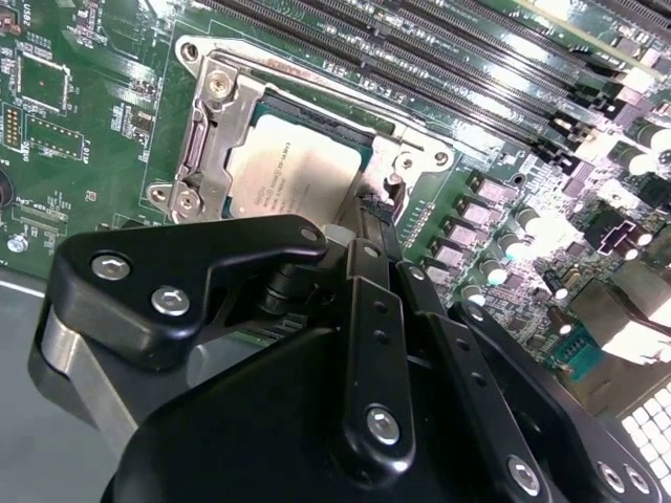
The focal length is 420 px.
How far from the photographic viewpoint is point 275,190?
0.500 ft

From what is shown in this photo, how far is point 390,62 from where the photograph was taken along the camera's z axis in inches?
5.28

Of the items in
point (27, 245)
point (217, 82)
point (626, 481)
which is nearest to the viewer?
point (626, 481)

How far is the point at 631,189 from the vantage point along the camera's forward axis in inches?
6.25

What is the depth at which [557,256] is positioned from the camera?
176mm

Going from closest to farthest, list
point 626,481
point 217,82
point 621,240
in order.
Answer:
point 626,481
point 217,82
point 621,240

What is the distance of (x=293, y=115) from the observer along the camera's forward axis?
0.466ft

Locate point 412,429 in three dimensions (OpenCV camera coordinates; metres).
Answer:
(0.012, 0.029, 0.066)

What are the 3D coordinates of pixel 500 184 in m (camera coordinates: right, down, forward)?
(0.061, -0.024, 0.152)

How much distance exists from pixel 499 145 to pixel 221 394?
130 millimetres

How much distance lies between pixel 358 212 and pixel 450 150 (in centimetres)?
4.2

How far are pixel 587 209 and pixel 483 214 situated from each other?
0.04 m

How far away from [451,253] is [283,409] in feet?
0.38

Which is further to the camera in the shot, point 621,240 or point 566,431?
point 621,240

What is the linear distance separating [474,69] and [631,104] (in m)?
0.05

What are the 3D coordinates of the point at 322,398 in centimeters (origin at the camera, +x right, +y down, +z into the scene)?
(-0.2, 2.6, 7.3)

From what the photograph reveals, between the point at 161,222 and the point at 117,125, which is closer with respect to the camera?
the point at 117,125

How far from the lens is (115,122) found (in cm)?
14.8

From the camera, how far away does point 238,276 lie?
0.10 metres

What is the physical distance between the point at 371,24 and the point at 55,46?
104 millimetres

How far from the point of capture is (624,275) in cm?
17.3

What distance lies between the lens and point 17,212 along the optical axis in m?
0.17

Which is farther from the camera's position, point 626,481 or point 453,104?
point 453,104
